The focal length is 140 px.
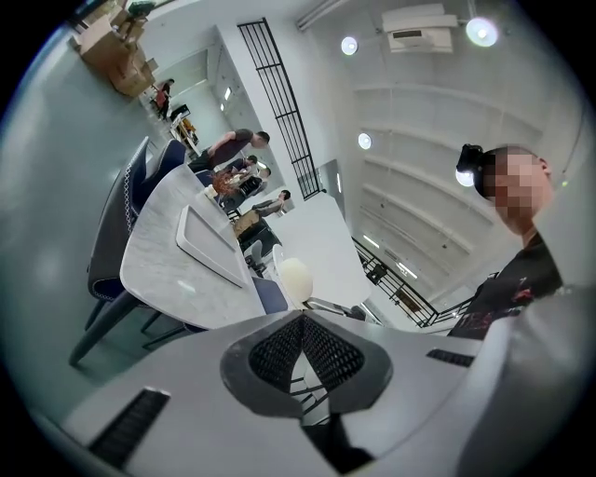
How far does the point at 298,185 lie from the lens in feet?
15.85

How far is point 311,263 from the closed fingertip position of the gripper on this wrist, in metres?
3.38

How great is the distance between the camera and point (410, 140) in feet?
9.28

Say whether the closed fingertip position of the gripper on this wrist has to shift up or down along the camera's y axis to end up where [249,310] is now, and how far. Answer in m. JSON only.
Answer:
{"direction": "down", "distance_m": 0.229}

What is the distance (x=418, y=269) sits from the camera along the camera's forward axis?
491.2 cm

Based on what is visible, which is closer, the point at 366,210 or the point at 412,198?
the point at 412,198

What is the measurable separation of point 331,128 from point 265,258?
14.936ft

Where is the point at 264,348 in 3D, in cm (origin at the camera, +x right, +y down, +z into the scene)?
(-2.0, 6.0, 6.5)

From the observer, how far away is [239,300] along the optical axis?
0.50 metres

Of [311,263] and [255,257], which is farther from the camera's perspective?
[311,263]

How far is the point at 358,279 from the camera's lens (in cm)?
302.7

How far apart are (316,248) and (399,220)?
3757mm

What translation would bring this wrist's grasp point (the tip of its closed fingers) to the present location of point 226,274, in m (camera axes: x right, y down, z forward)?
(-0.289, 0.077, 0.390)

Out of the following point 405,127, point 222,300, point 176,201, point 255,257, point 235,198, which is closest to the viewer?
point 222,300

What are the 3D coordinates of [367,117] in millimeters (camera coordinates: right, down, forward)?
(2151, -3922, 3386)

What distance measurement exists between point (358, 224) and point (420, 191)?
139.68 inches

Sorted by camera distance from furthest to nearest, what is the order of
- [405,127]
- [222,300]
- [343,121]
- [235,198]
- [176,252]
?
[343,121]
[405,127]
[235,198]
[222,300]
[176,252]

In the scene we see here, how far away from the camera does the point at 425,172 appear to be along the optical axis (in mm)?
3048

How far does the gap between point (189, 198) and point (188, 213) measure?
19.2 cm

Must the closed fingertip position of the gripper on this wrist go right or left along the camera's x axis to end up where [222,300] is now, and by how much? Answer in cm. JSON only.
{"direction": "left", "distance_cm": 25.2}

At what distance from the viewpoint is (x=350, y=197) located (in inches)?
227.47

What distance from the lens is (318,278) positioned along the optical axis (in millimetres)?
3213

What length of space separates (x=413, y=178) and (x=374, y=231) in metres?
3.16

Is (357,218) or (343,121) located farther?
(357,218)

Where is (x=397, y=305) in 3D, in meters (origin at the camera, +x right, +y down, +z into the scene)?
(2.941, 1.951, 3.548)

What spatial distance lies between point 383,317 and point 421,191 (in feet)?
13.30

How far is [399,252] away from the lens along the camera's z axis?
554.6cm
